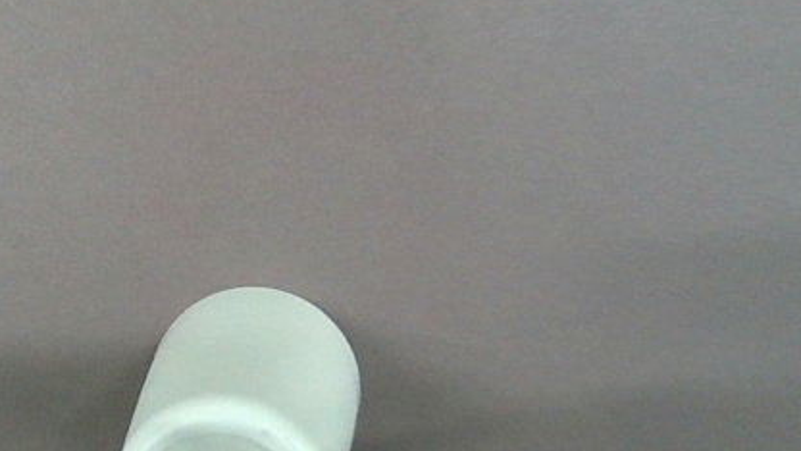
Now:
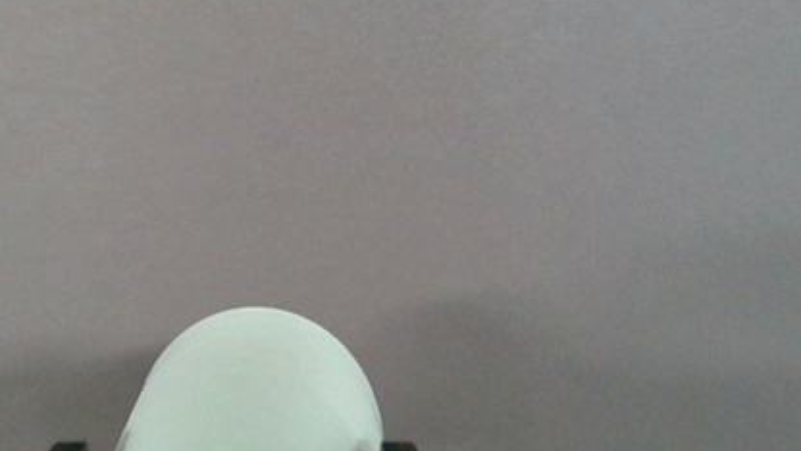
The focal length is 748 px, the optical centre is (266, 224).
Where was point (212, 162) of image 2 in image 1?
[131, 168]
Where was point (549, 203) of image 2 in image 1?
[517, 223]
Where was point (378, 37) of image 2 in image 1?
[323, 27]
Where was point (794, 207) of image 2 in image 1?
[795, 233]
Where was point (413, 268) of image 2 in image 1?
[359, 295]
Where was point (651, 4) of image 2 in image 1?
out of view
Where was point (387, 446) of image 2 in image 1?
on the gripper
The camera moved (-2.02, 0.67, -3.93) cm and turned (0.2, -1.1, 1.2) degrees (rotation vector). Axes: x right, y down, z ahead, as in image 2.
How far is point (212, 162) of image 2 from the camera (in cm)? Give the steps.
In image 1: (131, 168)
Lens distortion: small
Corrected for the turn = (131, 168) rotated by (-0.2, 1.1, -1.2) degrees = (145, 173)
Disparity in x = 145 - 212 = -67 px
Pixels from centre = 145 - 266 = -121 px
Depth = (focal length · move right - pixels from centre · move ahead) / disparity = (748 · (-2.02) - (-121) · (-3.93)) / (-67) = (-1510.96 - 475.53) / (-67) = -1986.49 / (-67) = 29.6 cm
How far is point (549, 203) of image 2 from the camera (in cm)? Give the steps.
In image 1: (517, 223)
Lens distortion: small
Corrected for the turn = (517, 223) rotated by (-0.2, 1.1, -1.2) degrees = (533, 220)
Disparity in y = 220 - 203 = 17 px
Pixels from centre = 220 - 224 = -4 px
Depth = (focal length · move down - pixels from centre · move ahead) / disparity = (748 · 0.67 - (-4) · (-3.93)) / 17 = (501.16 - 15.72) / 17 = 485.44 / 17 = 28.6 cm
